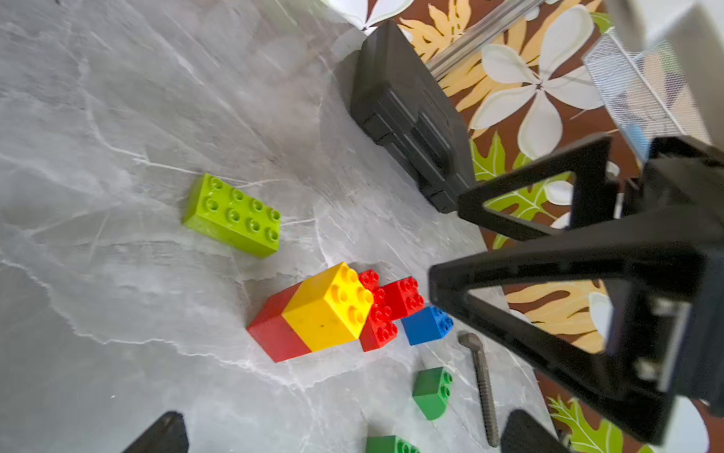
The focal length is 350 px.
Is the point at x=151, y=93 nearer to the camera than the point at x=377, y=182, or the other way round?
The point at x=151, y=93
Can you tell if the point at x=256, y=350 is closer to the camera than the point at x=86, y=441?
No
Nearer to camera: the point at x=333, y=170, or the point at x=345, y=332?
The point at x=345, y=332
